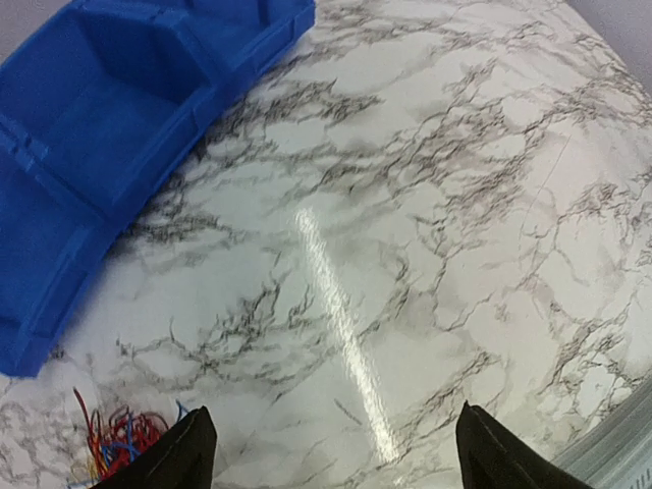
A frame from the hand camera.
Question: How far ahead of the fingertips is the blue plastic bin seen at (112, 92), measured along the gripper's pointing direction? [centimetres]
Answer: Along the tool axis, the blue plastic bin seen at (112, 92) sits beyond the tool tip by 30.9 centimeters.

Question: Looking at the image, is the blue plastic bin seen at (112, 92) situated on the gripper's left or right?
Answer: The blue plastic bin seen at (112, 92) is positioned to the gripper's left.

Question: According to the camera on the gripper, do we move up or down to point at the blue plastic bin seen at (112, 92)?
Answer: Aiming the end effector at the blue plastic bin seen at (112, 92) requires, in the camera image, a move up.

